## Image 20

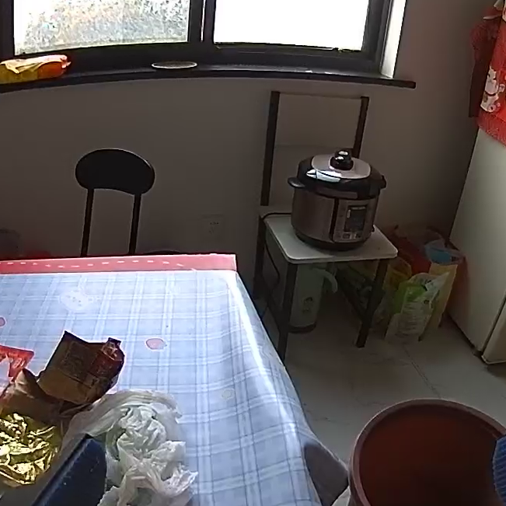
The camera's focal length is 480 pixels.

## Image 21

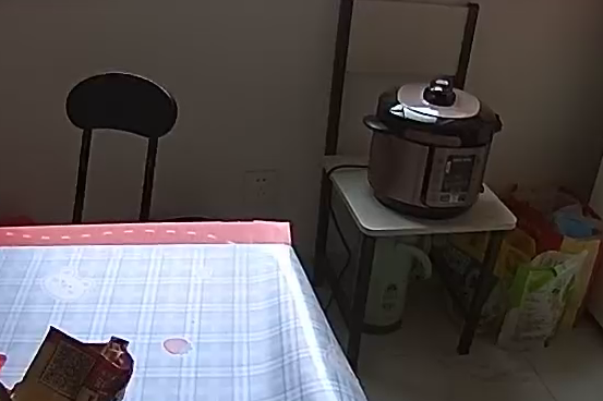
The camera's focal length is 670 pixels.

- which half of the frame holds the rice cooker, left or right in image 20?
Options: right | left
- right
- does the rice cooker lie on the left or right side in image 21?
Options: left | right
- right
